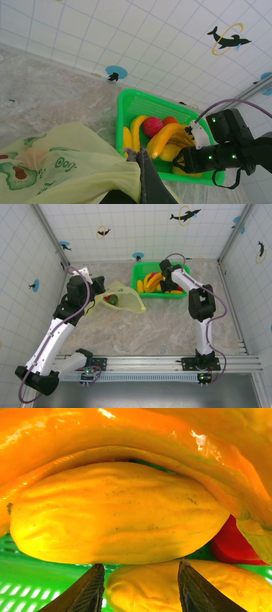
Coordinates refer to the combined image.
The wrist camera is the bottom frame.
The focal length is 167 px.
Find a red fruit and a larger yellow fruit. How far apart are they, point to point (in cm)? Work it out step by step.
Red fruit: at (229, 548), depth ≈ 12.1 cm
Larger yellow fruit: at (115, 514), depth ≈ 8.1 cm
Gap across the image ≈ 8.3 cm
Depth gap = 12.1 - 8.1 = 4.0 cm
Straight-line distance = sqrt(gap across the image^2 + depth gap^2) = sqrt(8.3^2 + 4.0^2) = 9.2 cm
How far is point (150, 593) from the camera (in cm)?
9.9
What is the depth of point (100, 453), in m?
0.083
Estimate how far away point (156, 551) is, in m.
0.094
